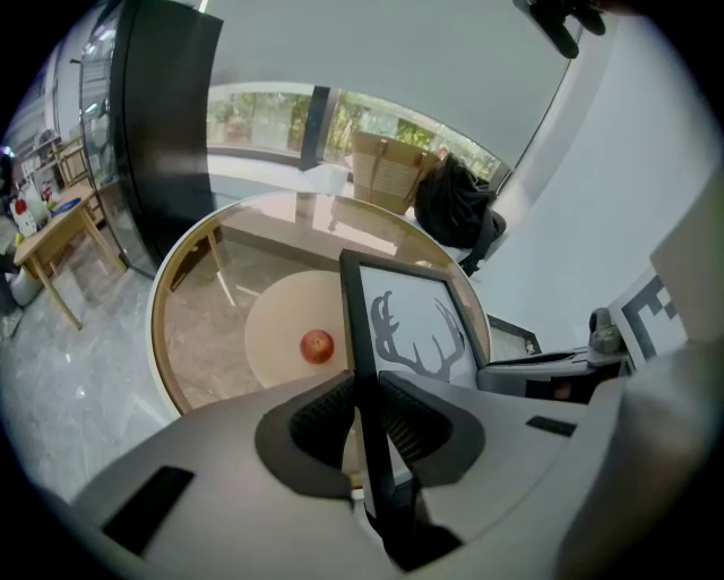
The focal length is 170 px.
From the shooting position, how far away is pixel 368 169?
538 millimetres

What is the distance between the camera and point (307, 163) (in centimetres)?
67.9

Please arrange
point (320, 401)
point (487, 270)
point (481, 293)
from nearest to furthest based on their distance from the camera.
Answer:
point (320, 401)
point (487, 270)
point (481, 293)

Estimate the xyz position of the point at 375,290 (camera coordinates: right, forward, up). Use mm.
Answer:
(11, 145, -2)

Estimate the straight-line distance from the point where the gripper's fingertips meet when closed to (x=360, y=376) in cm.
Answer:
1.1

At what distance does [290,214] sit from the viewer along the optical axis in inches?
15.95

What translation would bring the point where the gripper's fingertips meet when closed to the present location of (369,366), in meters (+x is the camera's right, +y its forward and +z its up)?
(-0.003, 0.003, -0.001)

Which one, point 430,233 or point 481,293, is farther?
point 481,293

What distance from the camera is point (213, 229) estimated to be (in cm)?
26.1

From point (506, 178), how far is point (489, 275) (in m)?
0.478

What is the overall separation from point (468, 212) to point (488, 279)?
0.402m

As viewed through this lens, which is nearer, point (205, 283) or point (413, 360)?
point (413, 360)

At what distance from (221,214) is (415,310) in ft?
1.268

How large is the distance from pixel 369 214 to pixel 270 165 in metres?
0.626

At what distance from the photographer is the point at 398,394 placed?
82 millimetres

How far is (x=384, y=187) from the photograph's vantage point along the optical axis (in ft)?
1.884

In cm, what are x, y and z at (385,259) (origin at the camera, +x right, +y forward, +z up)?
(2.2, 16.2, 2.7)

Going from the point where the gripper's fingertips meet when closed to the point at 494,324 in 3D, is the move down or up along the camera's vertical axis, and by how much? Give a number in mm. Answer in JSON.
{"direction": "down", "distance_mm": 189}

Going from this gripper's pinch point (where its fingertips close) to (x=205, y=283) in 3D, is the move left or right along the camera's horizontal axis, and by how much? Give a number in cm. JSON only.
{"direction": "left", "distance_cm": 66.7}

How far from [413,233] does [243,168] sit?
79.9 cm

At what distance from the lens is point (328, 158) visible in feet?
2.502

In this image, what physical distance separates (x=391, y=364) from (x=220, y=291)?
2.442 ft

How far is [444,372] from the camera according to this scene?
134mm

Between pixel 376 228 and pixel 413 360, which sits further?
pixel 376 228

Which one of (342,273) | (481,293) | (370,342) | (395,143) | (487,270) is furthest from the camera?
(481,293)

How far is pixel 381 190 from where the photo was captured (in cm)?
58.4

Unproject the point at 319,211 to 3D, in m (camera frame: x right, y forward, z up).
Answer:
(-0.119, 0.445, 0.214)
